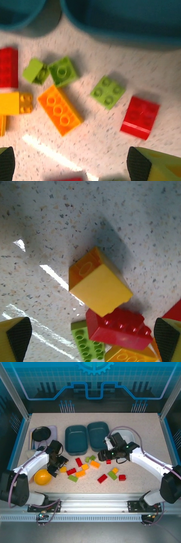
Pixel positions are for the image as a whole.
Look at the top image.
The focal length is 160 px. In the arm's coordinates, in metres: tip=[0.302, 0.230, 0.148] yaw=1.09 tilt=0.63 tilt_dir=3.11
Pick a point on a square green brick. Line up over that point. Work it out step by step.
Square green brick: pixel (107, 92)
Spot straight below the gripper: (100, 129)
Gap right in the picture ≈ 0.013 m
Gap up in the picture ≈ 0.049 m
Picture right, in the arm's axes = (cos(yaw), sin(yaw)) = (cos(1.09), sin(1.09)) = (0.462, 0.887)
Picture up, in the arm's axes = (-sin(yaw), cos(yaw)) = (-0.887, 0.462)
Move = gap right × picture right + gap up × picture up = 0.013 × (0.462, 0.887) + 0.049 × (-0.887, 0.462) = (-0.037, 0.034) m
Target = tip + move = (0.302, 0.230) + (-0.037, 0.034) = (0.265, 0.264) m
Distance to move = √((-0.037)² + 0.034²) = 0.050 m
Lined up before moving (within 0.02 m)? 0.050 ≥ 0.02, so no
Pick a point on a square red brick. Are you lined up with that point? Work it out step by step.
Square red brick: pixel (140, 117)
Spot straight below the gripper: (100, 129)
Gap right in the picture ≈ 0.048 m
Gap up in the picture ≈ 0.017 m
Picture right, in the arm's axes = (cos(yaw), sin(yaw)) = (cos(1.09), sin(1.09)) = (0.462, 0.887)
Picture up, in the arm's axes = (-sin(yaw), cos(yaw)) = (-0.887, 0.462)
Move = gap right × picture right + gap up × picture up = 0.048 × (0.462, 0.887) + 0.017 × (-0.887, 0.462) = (0.007, 0.050) m
Target = tip + move = (0.302, 0.230) + (0.007, 0.050) = (0.309, 0.280) m
Distance to move = √(0.007² + 0.050²) = 0.050 m
Lined up (within 0.02 m)? 0.050 ≥ 0.02, so no
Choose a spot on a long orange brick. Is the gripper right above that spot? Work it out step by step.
Long orange brick: pixel (59, 110)
Spot straight below the gripper: (100, 129)
Gap right in the picture ≈ -0.050 m
Gap up in the picture ≈ 0.027 m
Picture right, in the arm's axes = (cos(yaw), sin(yaw)) = (cos(1.09), sin(1.09)) = (0.462, 0.887)
Picture up, in the arm's axes = (-sin(yaw), cos(yaw)) = (-0.887, 0.462)
Move = gap right × picture right + gap up × picture up = -0.050 × (0.462, 0.887) + 0.027 × (-0.887, 0.462) = (-0.047, -0.032) m
Target = tip + move = (0.302, 0.230) + (-0.047, -0.032) = (0.255, 0.198) m
Distance to move = √((-0.047)² + (-0.032)²) = 0.057 m
Lined up (within 0.02 m)? 0.057 ≥ 0.02, so no
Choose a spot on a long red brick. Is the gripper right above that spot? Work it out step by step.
Long red brick: pixel (6, 67)
Spot straight below the gripper: (100, 129)
Gap right in the picture ≈ -0.137 m
Gap up in the picture ≈ 0.093 m
Picture right, in the arm's axes = (cos(yaw), sin(yaw)) = (cos(1.09), sin(1.09)) = (0.462, 0.887)
Picture up, in the arm's axes = (-sin(yaw), cos(yaw)) = (-0.887, 0.462)
Move = gap right × picture right + gap up × picture up = -0.137 × (0.462, 0.887) + 0.093 × (-0.887, 0.462) = (-0.146, -0.079) m
Target = tip + move = (0.302, 0.230) + (-0.146, -0.079) = (0.156, 0.151) m
Distance to move = √((-0.146)² + (-0.079)²) = 0.166 m
Lined up (within 0.02 m)? 0.166 ≥ 0.02, so no
